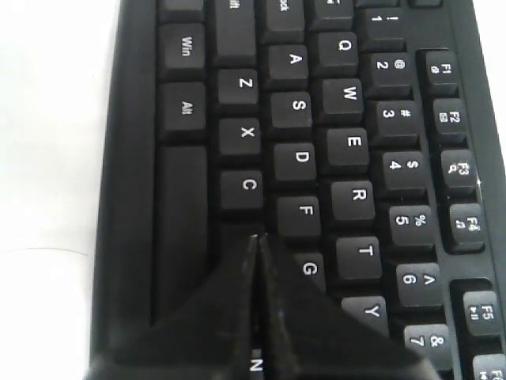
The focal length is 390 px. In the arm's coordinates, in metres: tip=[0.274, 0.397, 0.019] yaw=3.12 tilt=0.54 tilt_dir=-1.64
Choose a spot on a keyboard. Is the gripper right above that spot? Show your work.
Keyboard: at (348, 142)
Spot straight below the gripper: (256, 281)
Gap right in the image ≈ 0.032 m
Gap up in the image ≈ 0.048 m
Image right, in the arm's axes = (cos(yaw), sin(yaw)) = (cos(3.12), sin(3.12)) = (-1.000, 0.022)
Image up, in the arm's axes = (-sin(yaw), cos(yaw)) = (-0.022, -1.000)
Move = gap right * image right + gap up * image up = 0.032 * (-1.000, 0.022) + 0.048 * (-0.022, -1.000) = (-0.033, -0.047) m
New position = tip + move = (0.274, 0.397) + (-0.033, -0.047) = (0.241, 0.350) m
Length of the move = sqrt((-0.033)^2 + (-0.047)^2) = 0.057 m
Lined up (within 0.02 m)? 0.057 >= 0.02, so no
